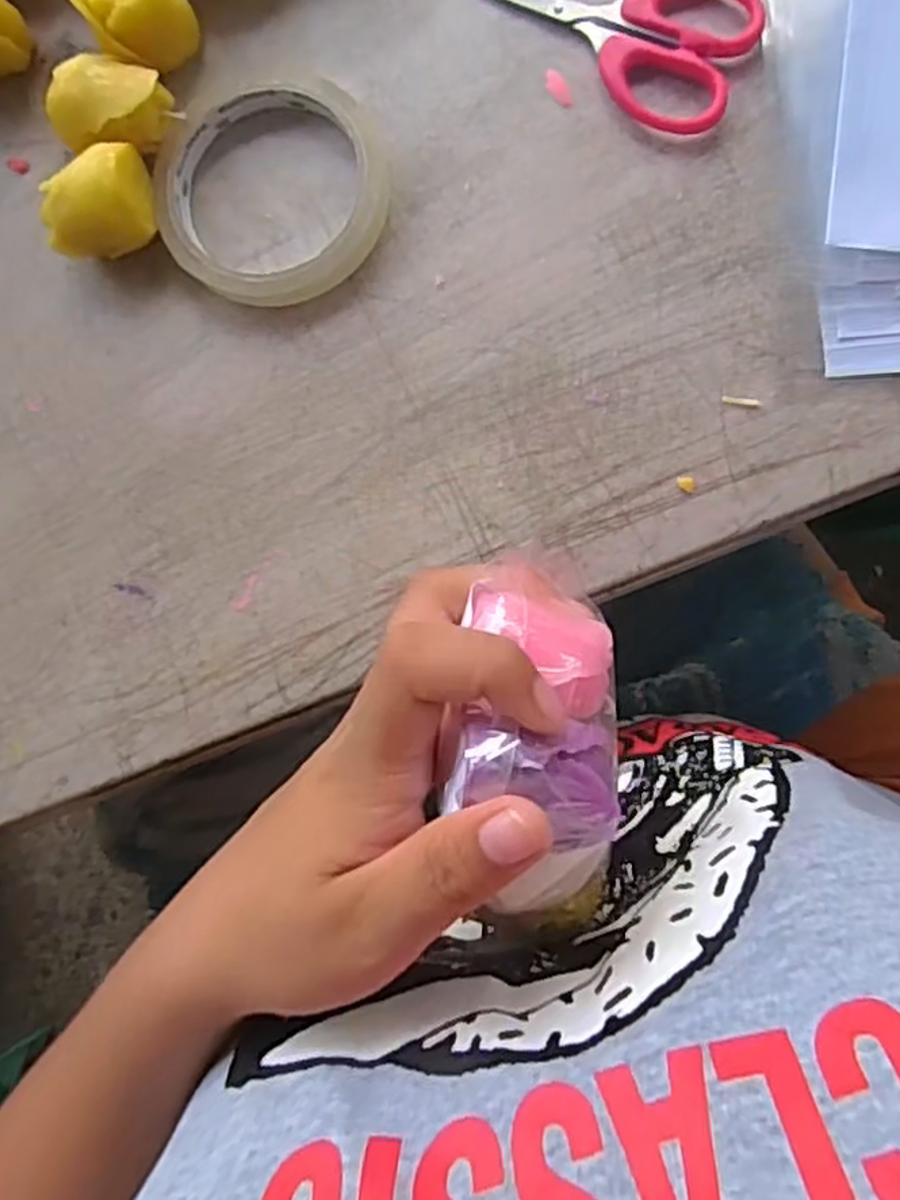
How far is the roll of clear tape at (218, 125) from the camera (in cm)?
32.6
